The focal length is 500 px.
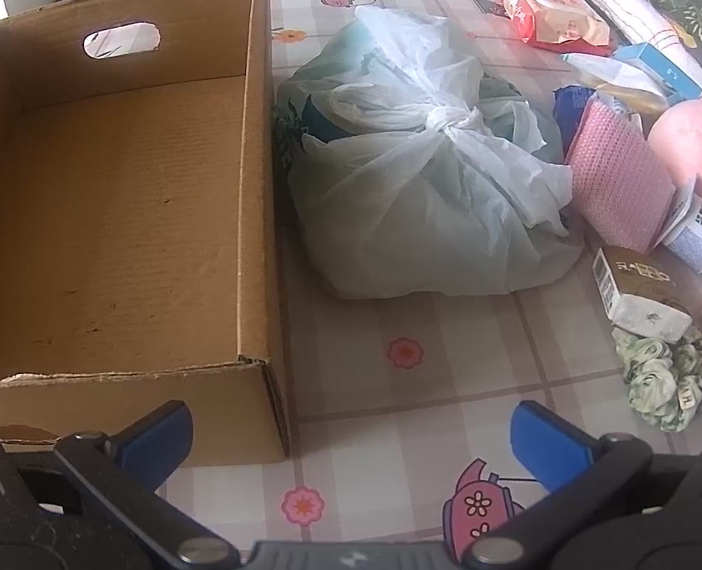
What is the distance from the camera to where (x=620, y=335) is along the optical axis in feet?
0.92

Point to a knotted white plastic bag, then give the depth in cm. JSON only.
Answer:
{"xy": [414, 169], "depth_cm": 27.2}

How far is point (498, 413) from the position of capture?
271 mm

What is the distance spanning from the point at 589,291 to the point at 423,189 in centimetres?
15.0

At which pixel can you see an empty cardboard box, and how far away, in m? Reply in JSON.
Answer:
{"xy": [94, 209], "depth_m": 0.348}

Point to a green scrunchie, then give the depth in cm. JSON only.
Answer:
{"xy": [668, 375], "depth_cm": 24.4}

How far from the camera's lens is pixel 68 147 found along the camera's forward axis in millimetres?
393

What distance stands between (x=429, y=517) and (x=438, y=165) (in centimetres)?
19.4

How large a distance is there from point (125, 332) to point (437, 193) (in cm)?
20.7

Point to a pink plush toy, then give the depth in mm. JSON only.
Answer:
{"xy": [694, 142], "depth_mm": 327}

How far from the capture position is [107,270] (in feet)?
1.03

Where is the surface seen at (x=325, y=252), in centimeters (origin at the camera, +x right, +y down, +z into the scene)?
(-1.4, -1.9, 28.8)

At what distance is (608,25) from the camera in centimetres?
54.1

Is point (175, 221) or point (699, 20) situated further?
point (699, 20)

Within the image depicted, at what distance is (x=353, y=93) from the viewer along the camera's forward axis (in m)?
0.30

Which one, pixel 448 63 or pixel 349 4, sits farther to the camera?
pixel 349 4

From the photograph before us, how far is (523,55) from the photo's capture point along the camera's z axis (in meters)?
0.53

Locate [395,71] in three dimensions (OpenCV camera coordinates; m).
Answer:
(0.029, -0.138, 0.300)

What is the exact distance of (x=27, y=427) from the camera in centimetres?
17.3

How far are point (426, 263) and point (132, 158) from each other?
266 mm

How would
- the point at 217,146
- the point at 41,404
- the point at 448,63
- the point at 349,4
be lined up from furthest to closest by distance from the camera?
the point at 349,4, the point at 217,146, the point at 448,63, the point at 41,404
